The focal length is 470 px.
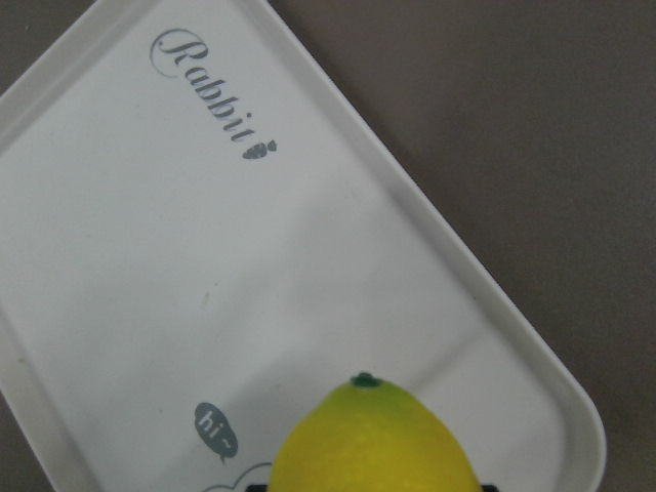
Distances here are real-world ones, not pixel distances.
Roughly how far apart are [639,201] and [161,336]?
21.5 centimetres

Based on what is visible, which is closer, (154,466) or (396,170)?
(396,170)

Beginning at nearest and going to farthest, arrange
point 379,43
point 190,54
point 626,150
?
point 626,150 < point 379,43 < point 190,54

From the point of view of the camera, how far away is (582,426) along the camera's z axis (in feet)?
0.581

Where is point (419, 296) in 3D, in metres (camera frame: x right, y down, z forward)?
(0.038, 0.022, 0.201)

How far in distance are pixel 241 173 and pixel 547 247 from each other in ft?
0.452

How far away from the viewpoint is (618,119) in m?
0.186

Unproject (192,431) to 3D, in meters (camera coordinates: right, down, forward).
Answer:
(-0.065, 0.088, 0.223)

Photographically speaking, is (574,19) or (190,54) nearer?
(574,19)

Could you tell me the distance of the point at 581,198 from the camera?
188 mm

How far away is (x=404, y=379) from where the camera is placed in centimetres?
20.0

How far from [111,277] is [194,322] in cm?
5.1

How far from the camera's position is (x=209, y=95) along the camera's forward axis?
229 mm

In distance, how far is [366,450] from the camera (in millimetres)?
146

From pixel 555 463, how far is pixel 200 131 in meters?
0.210

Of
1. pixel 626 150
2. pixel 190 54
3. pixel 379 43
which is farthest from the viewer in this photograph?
pixel 190 54

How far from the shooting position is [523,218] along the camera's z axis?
0.634ft

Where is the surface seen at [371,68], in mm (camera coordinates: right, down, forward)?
(19, -79, 211)

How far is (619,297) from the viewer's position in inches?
7.22

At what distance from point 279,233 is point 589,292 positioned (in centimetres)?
13.1

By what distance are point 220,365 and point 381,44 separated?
16.3cm

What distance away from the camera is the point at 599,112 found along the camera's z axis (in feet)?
0.618

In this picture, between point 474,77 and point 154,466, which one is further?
point 154,466
